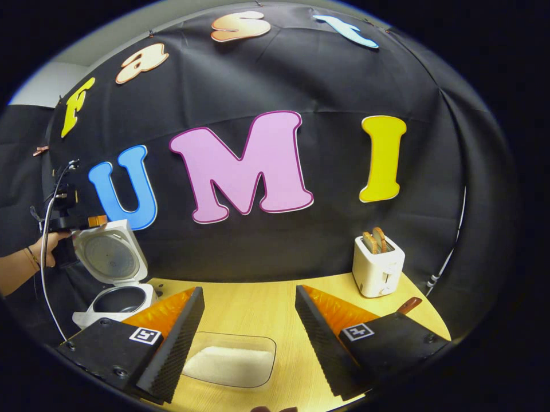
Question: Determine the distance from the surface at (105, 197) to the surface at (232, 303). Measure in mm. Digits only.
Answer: 642

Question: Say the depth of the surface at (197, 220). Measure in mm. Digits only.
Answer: 513

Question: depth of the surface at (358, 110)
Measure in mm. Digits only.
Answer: 417

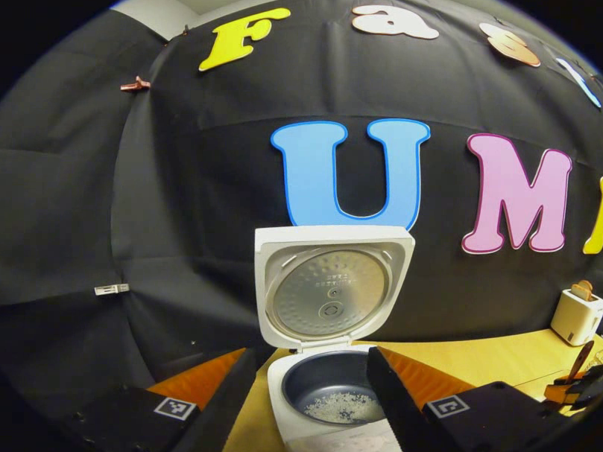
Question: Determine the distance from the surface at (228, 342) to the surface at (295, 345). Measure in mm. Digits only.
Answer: 423

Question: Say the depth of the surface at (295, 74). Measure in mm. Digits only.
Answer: 463

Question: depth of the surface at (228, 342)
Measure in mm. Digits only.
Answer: 673

